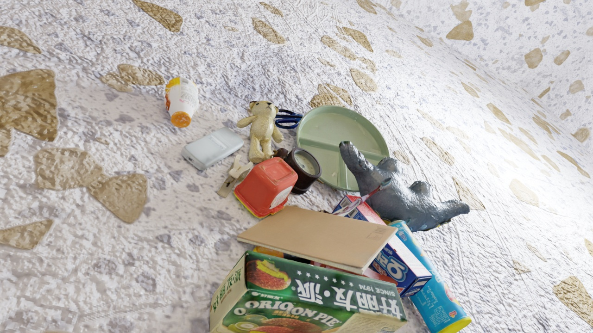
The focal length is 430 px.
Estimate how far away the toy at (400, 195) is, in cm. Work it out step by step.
Edge pixels: (339, 143), (456, 216)
Real size across the view ≈ 28.5 cm
Size in the image = √((456 − 339)² + (216 − 143)²) = 138 px
Distance from the camera = focal length × real size ÷ size in the image = 430 × 28.5 ÷ 138 = 88.8 cm
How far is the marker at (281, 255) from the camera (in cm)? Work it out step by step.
Edge pixels: (253, 248), (311, 261)
Real size across the view ≈ 9.6 cm
Size in the image = √((311 − 253)² + (261 − 248)²) = 59 px
Distance from the camera = focal length × real size ÷ size in the image = 430 × 9.6 ÷ 59 = 70.0 cm
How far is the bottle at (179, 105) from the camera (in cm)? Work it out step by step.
Edge pixels: (179, 77), (181, 127)
Real size across the view ≈ 9.5 cm
Size in the image = √((181 − 179)² + (127 − 77)²) = 50 px
Distance from the camera = focal length × real size ÷ size in the image = 430 × 9.5 ÷ 50 = 81.7 cm
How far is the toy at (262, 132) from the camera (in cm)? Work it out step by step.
Edge pixels: (259, 101), (259, 162)
Real size across the view ≈ 12.6 cm
Size in the image = 162 − 101 = 61 px
Distance from the camera = focal length × real size ÷ size in the image = 430 × 12.6 ÷ 61 = 88.8 cm
